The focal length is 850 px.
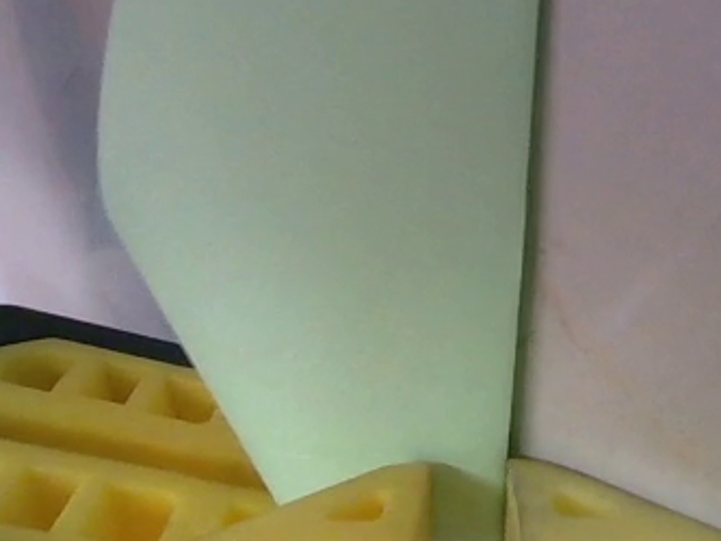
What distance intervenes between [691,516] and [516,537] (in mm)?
17

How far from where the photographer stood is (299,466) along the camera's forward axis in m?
0.119

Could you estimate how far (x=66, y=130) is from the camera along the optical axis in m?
0.187

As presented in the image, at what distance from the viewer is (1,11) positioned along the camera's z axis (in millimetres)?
196

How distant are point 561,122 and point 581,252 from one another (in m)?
0.012

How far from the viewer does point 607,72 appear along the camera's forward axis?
63mm

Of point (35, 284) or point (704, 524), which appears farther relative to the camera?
point (35, 284)

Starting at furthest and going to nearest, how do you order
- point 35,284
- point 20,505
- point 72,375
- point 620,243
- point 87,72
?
point 35,284, point 87,72, point 72,375, point 20,505, point 620,243

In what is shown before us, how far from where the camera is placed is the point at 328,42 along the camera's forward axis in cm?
8.5

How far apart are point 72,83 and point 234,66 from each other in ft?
0.277

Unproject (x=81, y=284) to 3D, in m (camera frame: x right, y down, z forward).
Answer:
(-0.070, 0.003, 0.224)

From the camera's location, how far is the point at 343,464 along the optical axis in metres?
0.110

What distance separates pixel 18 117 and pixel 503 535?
17.1 cm

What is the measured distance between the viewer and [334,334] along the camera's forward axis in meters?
0.101

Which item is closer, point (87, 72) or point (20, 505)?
point (20, 505)

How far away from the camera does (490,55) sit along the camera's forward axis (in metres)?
0.069

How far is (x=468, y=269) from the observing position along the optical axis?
3.21 inches

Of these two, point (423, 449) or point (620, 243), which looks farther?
point (423, 449)

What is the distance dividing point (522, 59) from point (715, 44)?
1.7cm

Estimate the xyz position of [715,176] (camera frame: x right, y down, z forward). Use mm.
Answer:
(26, -7, 59)

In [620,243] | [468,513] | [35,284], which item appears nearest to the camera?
[620,243]

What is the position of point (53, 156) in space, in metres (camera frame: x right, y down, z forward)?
(-0.070, -0.027, 0.203)

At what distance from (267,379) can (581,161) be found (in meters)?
0.062
